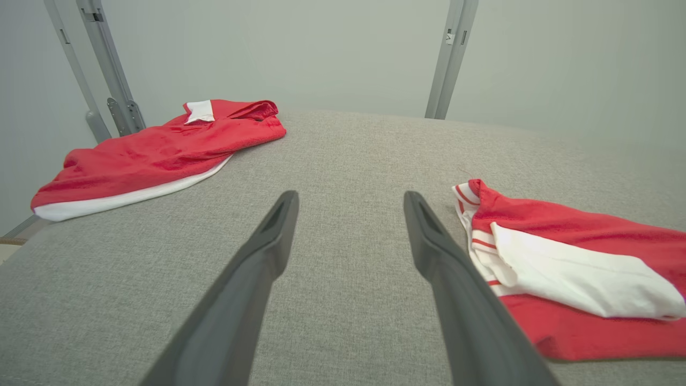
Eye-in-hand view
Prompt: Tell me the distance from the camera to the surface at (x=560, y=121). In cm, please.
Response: 80.9 cm

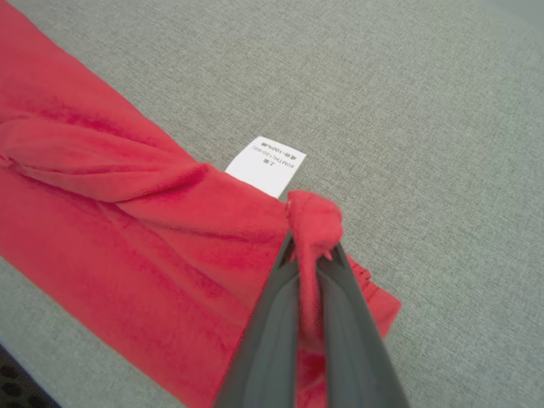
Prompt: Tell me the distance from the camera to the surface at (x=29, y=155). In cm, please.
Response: 15.9 cm

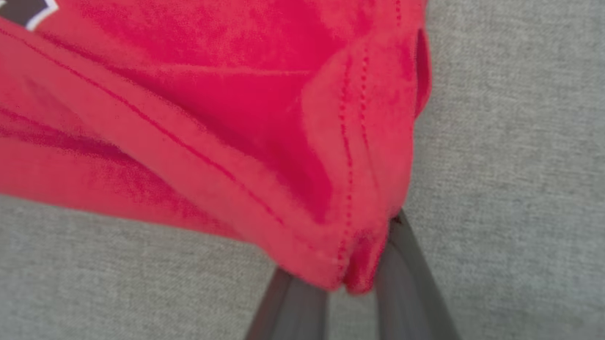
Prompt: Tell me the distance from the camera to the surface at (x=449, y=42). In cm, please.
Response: 10.5 cm

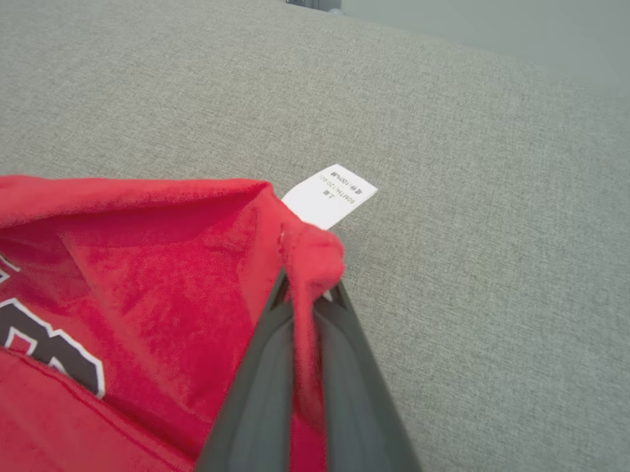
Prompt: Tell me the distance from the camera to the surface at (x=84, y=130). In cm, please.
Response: 21.1 cm

